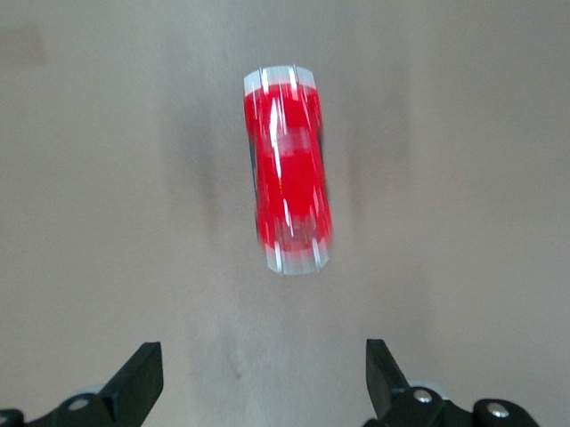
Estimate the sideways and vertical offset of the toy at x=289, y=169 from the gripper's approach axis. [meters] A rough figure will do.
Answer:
0.01 right; 0.09 up
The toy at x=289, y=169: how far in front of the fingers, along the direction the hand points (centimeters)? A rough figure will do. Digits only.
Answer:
2
